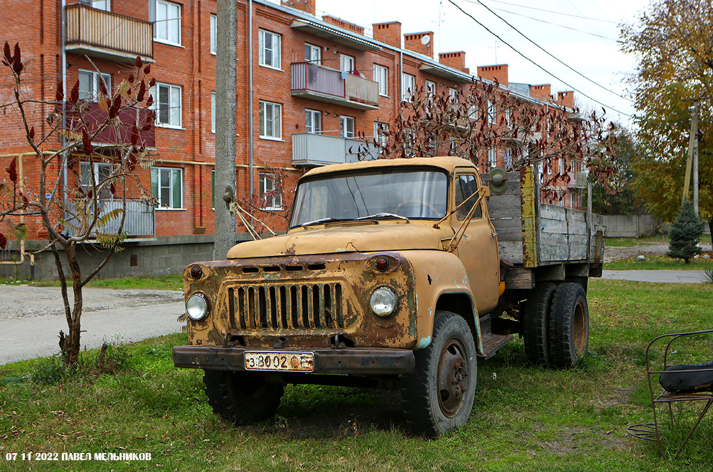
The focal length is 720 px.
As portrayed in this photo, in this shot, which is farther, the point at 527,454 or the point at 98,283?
the point at 98,283

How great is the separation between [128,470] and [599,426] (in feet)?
11.6

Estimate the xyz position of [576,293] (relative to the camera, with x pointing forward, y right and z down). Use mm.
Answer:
(8148, 2469, 651)

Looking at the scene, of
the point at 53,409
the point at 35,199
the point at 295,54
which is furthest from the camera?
the point at 295,54

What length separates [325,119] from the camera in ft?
107

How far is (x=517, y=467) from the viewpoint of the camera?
4605mm

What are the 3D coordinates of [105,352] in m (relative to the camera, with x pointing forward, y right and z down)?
(7.38, -2.56, 1.19)

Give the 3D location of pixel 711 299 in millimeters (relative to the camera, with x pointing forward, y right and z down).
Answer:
(14789, 7246, 1304)

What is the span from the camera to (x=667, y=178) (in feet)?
111

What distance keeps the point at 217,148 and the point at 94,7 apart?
16.5 meters

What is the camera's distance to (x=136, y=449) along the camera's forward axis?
5188mm

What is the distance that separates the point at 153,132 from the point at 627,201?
5184cm

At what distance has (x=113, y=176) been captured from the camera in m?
6.87

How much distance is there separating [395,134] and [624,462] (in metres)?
11.0

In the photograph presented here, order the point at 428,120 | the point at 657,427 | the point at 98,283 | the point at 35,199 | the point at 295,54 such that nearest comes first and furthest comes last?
the point at 657,427 → the point at 35,199 → the point at 428,120 → the point at 98,283 → the point at 295,54

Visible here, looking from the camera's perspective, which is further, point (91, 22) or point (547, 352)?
point (91, 22)

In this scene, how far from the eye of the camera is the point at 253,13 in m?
28.1

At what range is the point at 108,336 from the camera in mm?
10688

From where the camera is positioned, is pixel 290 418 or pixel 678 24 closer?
pixel 290 418

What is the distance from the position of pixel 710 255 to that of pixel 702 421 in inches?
1170

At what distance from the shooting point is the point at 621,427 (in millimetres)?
5594

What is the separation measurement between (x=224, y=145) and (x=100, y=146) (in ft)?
5.26

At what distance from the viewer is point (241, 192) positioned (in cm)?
2806
